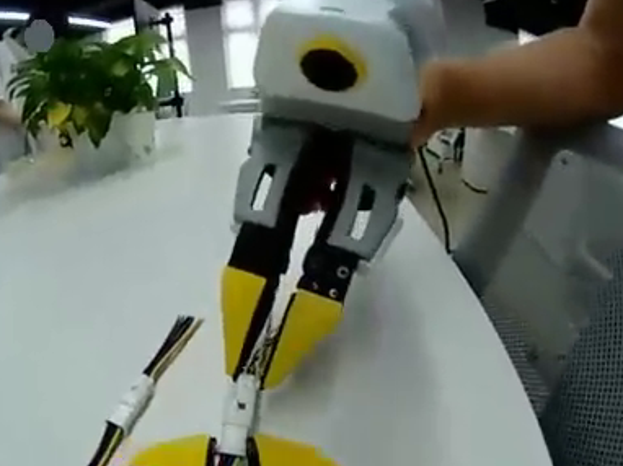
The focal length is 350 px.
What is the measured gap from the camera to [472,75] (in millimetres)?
243

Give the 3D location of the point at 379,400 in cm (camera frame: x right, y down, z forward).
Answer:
(3.9, 8.6, 16.5)

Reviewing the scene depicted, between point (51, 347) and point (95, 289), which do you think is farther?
point (95, 289)

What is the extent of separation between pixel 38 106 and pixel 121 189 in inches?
12.59

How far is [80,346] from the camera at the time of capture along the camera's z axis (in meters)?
0.179

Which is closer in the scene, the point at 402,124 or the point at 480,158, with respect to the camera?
the point at 402,124

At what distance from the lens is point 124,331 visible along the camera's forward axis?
0.652 feet

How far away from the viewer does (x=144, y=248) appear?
31.1 cm

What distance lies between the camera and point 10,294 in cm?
22.3

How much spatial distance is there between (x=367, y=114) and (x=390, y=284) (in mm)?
157

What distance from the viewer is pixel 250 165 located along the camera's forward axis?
0.562ft

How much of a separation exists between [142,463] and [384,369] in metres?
0.148

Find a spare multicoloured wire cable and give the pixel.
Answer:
[114, 422]

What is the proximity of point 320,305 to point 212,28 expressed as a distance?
5604 mm

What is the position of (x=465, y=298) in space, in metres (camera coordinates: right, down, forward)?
(0.127, 0.048, 0.257)

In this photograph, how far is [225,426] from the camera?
0.117 meters

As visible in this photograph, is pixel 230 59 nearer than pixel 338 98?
No

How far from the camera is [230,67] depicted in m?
4.753
